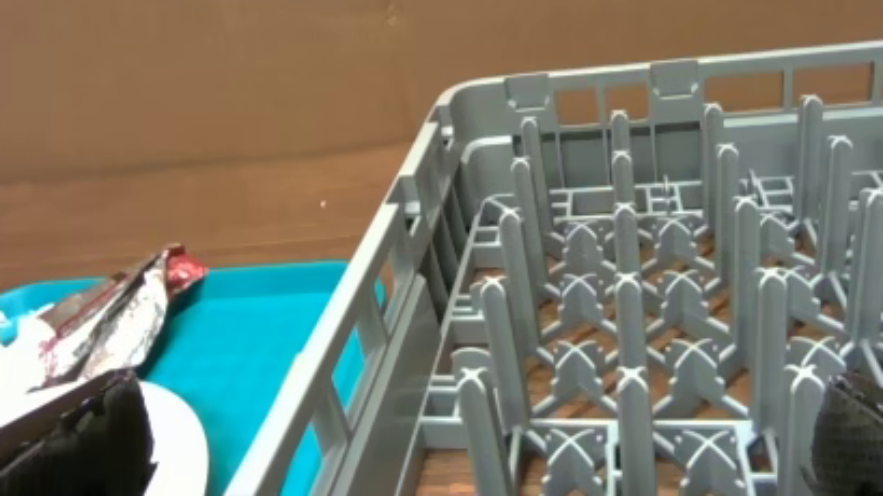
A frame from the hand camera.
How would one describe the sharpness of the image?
The image is somewhat soft, with fine details slightly blurred.
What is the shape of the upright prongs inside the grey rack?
Tall, narrow and tapered
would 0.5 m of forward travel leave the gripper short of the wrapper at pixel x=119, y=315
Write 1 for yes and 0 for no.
0
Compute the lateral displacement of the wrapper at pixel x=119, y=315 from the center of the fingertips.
0.210 m to the left
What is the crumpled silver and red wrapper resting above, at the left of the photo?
A blue tray
